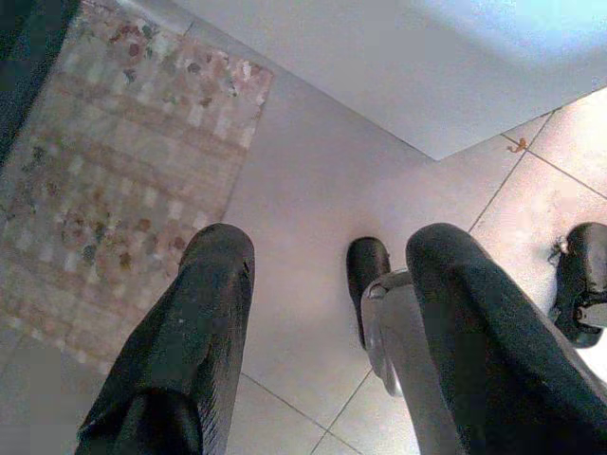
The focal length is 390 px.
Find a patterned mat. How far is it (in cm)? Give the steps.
Position in the image: (104, 180)
Endpoints: (43, 339), (186, 36)
Span in the image = √((186 − 43)² + (339 − 36)²) = 335 px
Physical span ≈ 58.9 cm
Distance = focal length × physical span / span in the image = 390 × 58.9 / 335 = 68.6 cm
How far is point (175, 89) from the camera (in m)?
0.630
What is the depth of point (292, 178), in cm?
62.4
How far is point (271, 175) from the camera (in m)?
0.627
